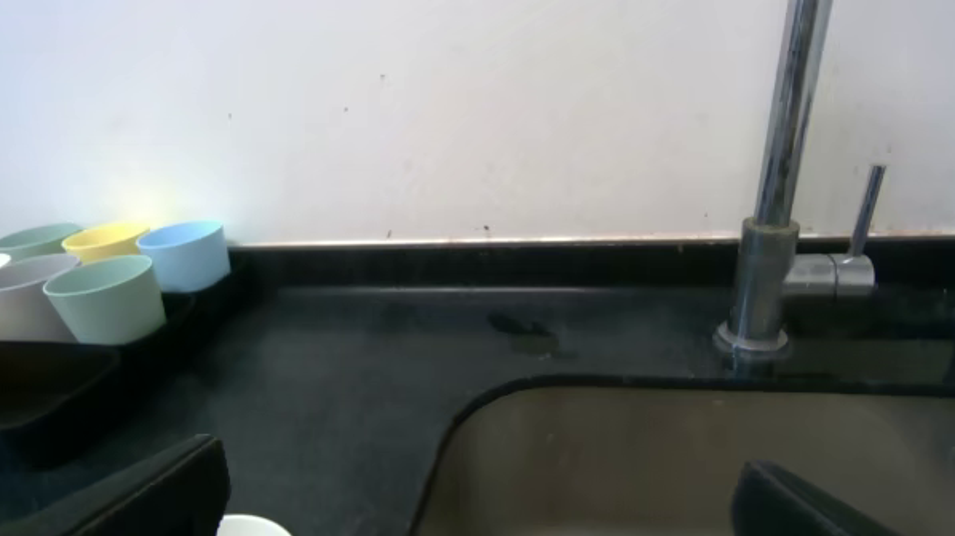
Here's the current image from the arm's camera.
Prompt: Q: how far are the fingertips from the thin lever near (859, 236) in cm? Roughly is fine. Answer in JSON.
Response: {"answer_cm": 37}

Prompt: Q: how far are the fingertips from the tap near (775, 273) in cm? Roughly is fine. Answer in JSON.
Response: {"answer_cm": 32}

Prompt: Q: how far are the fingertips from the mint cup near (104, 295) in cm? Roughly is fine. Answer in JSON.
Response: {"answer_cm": 41}

